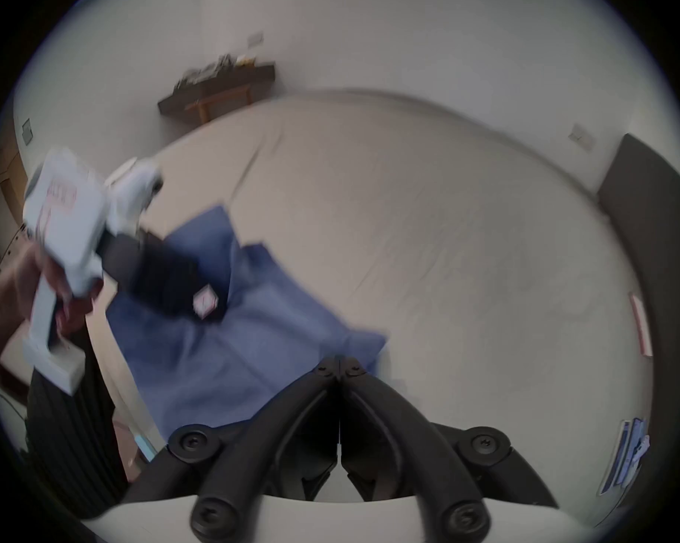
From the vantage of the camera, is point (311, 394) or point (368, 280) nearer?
point (311, 394)

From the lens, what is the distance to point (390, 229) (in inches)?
10.92

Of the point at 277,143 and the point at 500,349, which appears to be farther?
the point at 277,143

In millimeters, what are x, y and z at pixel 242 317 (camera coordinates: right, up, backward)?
(-95, -45, -190)

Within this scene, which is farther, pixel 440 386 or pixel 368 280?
pixel 368 280

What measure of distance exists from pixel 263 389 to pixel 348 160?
1.357ft

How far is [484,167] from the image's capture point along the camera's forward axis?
423 millimetres

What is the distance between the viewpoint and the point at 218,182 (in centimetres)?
35.8

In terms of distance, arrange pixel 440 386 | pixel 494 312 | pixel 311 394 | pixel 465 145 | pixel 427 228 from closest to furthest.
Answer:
pixel 311 394 < pixel 440 386 < pixel 494 312 < pixel 427 228 < pixel 465 145

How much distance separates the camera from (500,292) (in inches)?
8.70

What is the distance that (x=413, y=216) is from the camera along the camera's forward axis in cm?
29.5

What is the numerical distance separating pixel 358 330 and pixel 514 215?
38.4cm

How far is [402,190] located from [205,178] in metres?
0.41

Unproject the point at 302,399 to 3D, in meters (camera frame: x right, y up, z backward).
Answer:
(-0.014, -0.047, -0.068)

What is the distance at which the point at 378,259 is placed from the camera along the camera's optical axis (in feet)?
0.81

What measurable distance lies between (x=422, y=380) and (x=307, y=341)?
11.3 centimetres

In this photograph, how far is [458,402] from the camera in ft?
0.51

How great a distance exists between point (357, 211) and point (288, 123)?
512 mm

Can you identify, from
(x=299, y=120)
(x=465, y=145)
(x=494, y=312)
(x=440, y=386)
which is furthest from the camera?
(x=299, y=120)

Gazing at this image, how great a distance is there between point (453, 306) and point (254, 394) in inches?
8.65

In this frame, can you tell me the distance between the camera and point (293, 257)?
249 millimetres

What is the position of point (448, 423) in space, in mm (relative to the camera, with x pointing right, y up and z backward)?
(100, -141, -145)

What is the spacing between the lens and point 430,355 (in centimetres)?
18.4
